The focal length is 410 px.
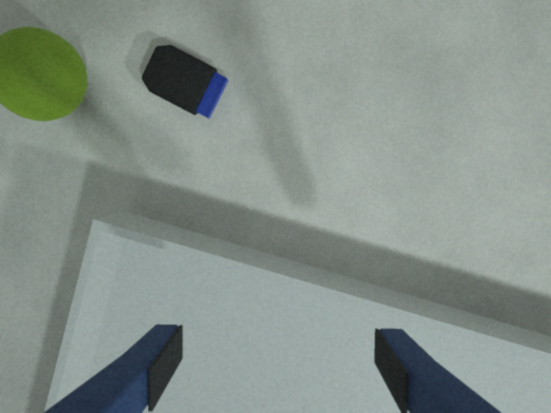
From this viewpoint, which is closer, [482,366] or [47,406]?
[47,406]

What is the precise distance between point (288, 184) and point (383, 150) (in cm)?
5.3

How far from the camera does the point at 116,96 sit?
0.718 ft

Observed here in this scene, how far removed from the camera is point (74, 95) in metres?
0.195

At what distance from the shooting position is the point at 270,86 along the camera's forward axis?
0.709 feet

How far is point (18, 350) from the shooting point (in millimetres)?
232

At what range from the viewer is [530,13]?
209 mm

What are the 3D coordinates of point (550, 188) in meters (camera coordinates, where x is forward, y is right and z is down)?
(0.216, 0.144, -0.009)

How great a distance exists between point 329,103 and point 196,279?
11.7 centimetres

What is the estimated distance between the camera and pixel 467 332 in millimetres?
185

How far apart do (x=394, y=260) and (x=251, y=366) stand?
97 millimetres

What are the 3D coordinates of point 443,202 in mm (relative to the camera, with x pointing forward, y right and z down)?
(218, 89, -2)

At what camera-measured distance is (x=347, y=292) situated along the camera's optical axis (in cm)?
18.8

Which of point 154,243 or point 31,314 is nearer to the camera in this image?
point 154,243

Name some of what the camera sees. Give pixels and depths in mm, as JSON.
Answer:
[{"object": "ball", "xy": [40, 74], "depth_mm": 180}, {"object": "plug", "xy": [183, 80], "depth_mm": 207}]

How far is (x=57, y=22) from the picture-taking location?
0.217m

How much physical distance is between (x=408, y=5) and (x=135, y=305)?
0.213m
